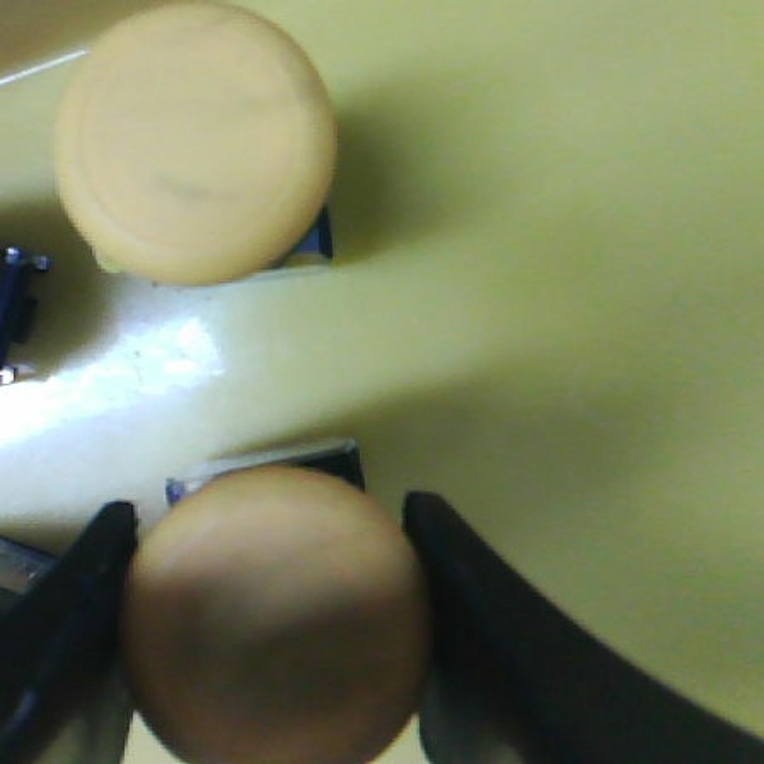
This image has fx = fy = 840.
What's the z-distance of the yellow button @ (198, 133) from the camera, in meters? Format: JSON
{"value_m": 0.112}
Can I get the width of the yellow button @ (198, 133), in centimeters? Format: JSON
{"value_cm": 3.8}
